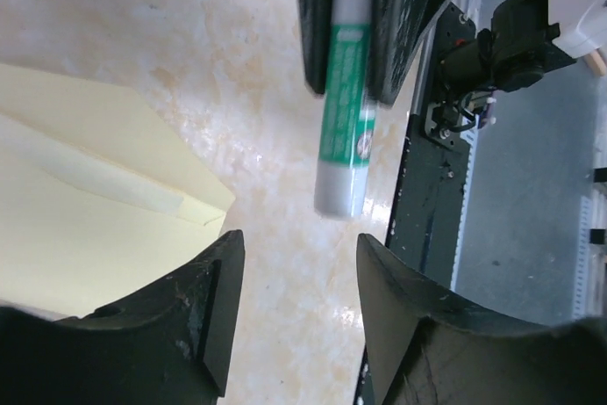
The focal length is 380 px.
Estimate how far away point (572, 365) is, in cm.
3.5
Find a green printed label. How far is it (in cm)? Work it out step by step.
Location: (349, 115)
Opposite edges: (343, 164), (358, 25)
Size in pixels = √((358 - 343)² + (164 - 25)²) = 140 px
Physical size ≈ 4.6 cm
Distance from the camera = focal length · physical size / size in pixels = 380 · 4.6 / 140 = 12.5 cm
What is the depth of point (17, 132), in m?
0.25
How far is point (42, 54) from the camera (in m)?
0.26
